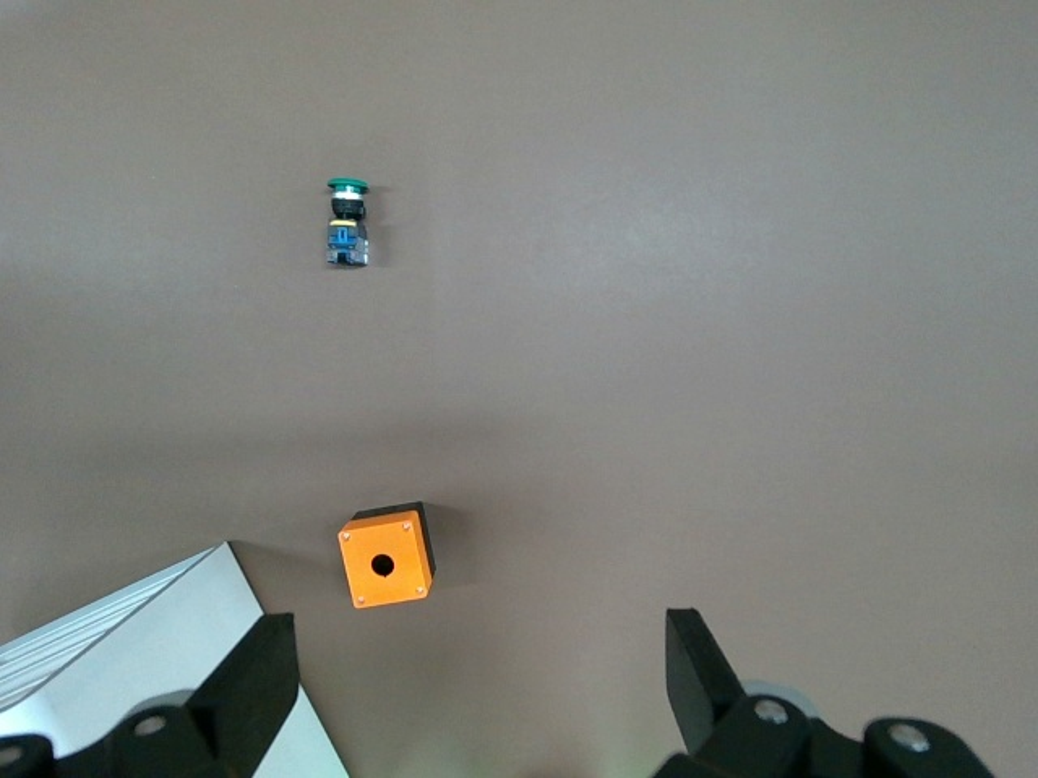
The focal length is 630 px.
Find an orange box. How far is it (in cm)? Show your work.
Position in the image: (383, 543)
Endpoints: (379, 510), (395, 602)
Apparent size = √((395 - 379)² + (602 - 510)²) = 93 px
Physical size ≈ 9.0 cm
Distance from the camera = focal length × physical size / apparent size = 630 × 9.0 / 93 = 61.0 cm
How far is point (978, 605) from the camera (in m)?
0.657
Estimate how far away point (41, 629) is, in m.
0.639
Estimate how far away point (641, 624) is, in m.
0.664
